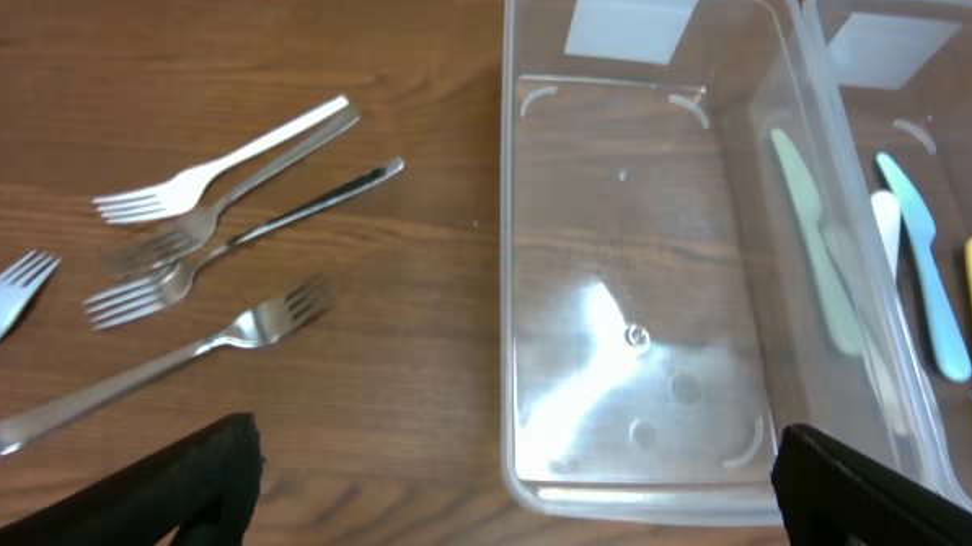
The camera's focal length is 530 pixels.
So, the metal fork at (278,317) or the metal handle at (35,422), which would you say is farther from the gripper's fingertips?
Answer: The metal handle.
The metal fork at (278,317) stays where it is. Does the white plastic fork at (26,274) need to be moved left or right to reach it?
Answer: Right.
Tell me if the white plastic fork at (26,274) is up or down from the metal handle at (35,422) in this photo.
Answer: Up.
